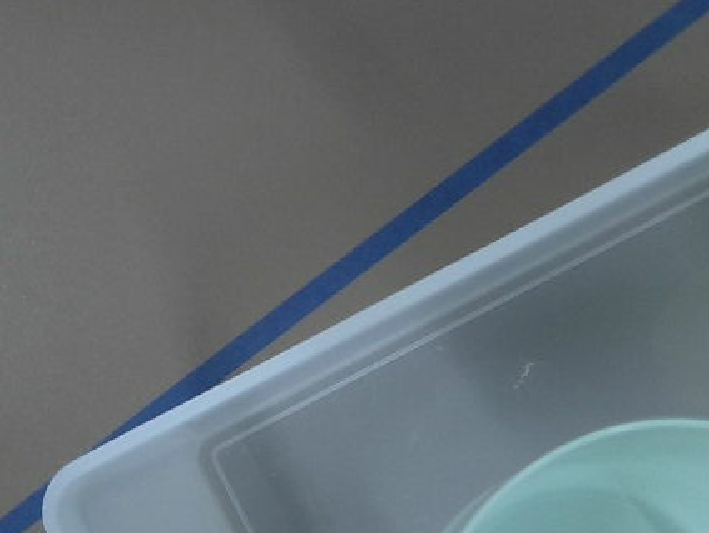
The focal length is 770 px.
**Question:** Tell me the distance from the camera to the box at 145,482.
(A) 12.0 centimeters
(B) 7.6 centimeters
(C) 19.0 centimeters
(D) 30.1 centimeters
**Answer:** (D) 30.1 centimeters

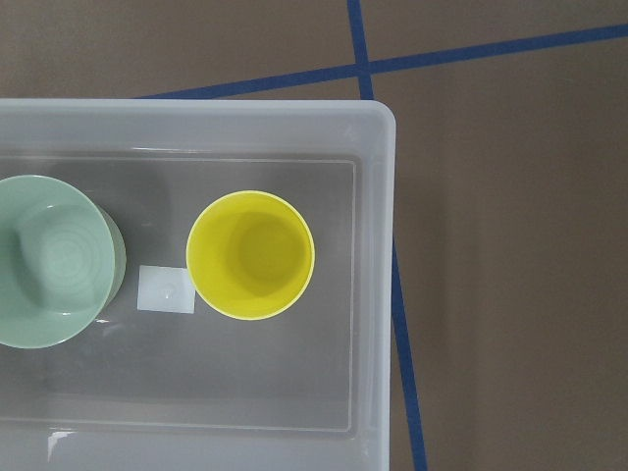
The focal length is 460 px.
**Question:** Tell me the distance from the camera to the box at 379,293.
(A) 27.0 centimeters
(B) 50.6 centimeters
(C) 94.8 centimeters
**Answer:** (A) 27.0 centimeters

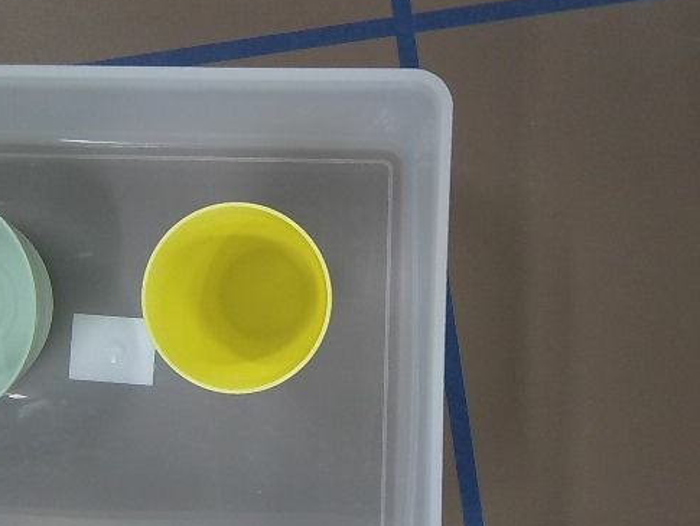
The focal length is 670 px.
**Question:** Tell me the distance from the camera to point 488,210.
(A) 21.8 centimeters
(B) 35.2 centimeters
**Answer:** (B) 35.2 centimeters

